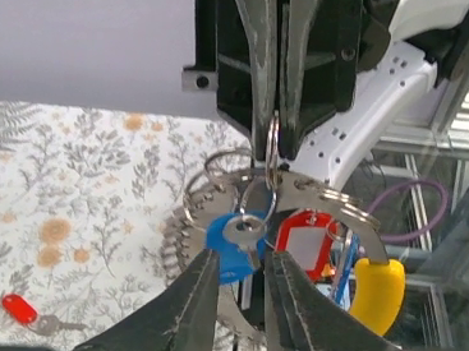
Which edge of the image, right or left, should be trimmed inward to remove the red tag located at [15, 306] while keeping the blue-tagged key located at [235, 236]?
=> left
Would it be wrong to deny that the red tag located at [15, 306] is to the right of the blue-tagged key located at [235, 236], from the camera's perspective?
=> no
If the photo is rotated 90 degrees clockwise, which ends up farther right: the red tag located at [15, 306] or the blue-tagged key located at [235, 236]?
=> the blue-tagged key
